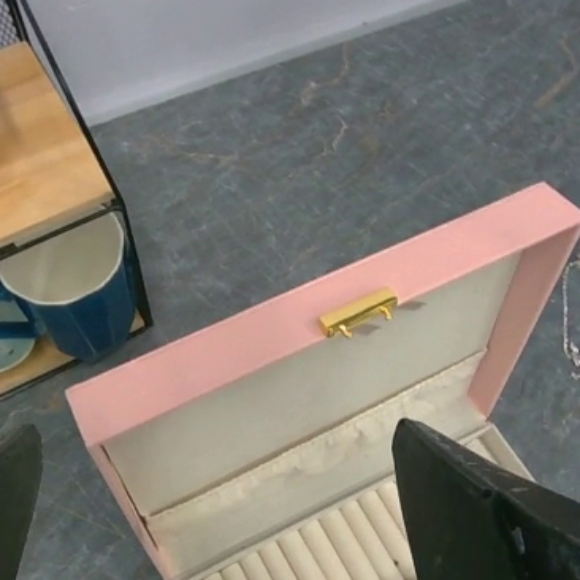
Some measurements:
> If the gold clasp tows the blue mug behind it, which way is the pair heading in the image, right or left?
right
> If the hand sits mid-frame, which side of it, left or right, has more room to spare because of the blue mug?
right
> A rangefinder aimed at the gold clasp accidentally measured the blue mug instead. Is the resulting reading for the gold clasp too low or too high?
too high
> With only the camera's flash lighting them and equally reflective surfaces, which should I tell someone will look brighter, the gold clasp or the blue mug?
the gold clasp
